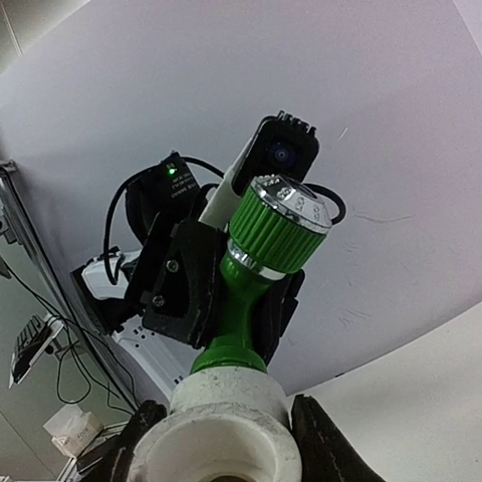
How far is the white pipe fitting near 229,427 from the end effector fingertips? No need to be exact.
1 inch

